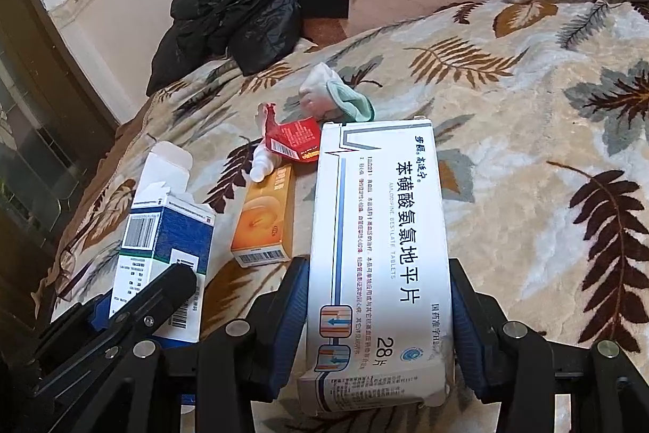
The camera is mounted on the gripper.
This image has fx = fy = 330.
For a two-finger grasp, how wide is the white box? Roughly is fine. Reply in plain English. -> Edge to edge, the white box spans 5 cm.
